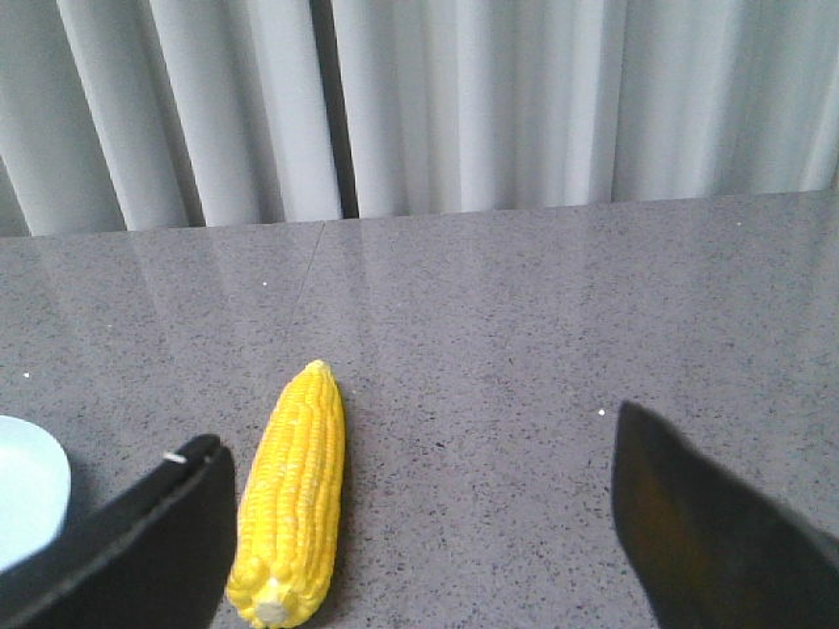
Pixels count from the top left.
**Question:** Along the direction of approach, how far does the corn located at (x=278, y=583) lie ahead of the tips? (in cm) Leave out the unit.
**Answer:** 12.3

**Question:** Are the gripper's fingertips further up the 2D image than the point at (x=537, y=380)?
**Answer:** no

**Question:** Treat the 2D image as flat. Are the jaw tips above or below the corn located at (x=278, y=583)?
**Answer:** above

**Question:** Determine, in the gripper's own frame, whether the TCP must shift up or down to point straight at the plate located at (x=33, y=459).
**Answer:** down

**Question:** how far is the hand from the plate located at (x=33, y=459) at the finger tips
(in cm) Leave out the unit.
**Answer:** 36.1

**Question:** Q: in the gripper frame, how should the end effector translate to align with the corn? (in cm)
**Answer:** left by 6.3 / down by 14.4

